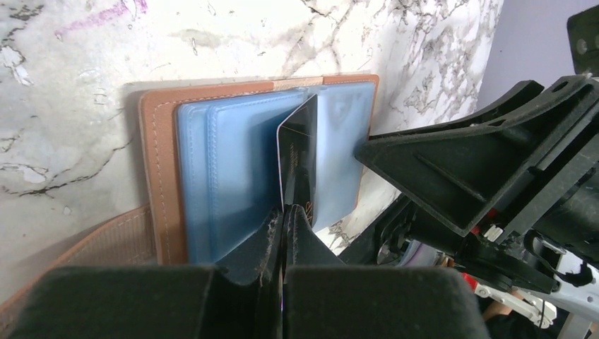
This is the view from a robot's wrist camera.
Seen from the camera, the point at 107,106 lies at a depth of 3.6 inches.
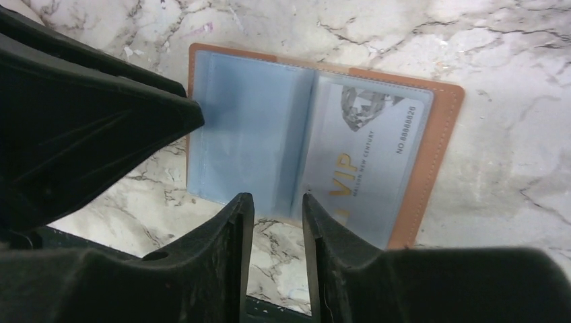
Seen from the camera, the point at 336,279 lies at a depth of 2.5 inches.
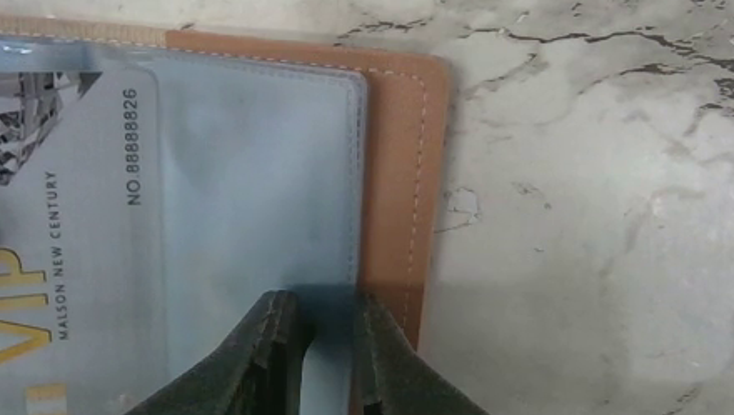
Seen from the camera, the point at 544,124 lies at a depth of 5.3 inches.
